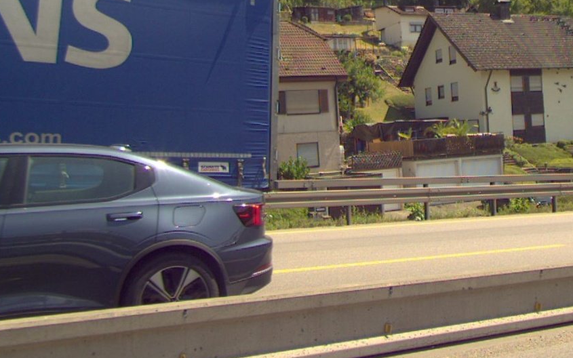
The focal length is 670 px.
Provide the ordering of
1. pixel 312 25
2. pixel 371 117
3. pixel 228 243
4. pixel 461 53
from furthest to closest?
pixel 371 117 → pixel 461 53 → pixel 312 25 → pixel 228 243

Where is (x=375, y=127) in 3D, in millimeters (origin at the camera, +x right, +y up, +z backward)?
(5824, 3190, -42804)

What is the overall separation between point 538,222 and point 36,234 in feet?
33.7

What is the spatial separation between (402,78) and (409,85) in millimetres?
945

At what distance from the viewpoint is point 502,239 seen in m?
10.4

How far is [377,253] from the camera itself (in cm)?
906

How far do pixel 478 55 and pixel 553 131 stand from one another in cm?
880

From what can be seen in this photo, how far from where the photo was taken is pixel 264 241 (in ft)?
17.5

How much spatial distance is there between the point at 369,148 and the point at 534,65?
20005 mm

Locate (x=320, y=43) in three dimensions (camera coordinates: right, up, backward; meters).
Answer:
(0.48, 1.80, -9.12)

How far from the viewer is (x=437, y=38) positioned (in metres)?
51.9

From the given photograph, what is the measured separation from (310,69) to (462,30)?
4312 centimetres

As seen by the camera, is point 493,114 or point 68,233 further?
point 493,114

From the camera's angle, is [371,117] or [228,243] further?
[371,117]

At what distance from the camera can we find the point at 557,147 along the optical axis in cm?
4559

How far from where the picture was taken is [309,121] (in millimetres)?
9150

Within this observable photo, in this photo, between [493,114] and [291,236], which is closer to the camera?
[291,236]

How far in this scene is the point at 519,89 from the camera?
48.2 meters

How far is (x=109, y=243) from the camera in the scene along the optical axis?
4953 millimetres

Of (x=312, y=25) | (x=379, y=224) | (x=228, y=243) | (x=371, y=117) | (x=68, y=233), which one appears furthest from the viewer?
(x=371, y=117)

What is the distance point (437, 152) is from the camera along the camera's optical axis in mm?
37446

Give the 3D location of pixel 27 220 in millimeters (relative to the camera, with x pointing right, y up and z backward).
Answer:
(-1725, -258, -4758)

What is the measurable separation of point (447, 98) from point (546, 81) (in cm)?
766
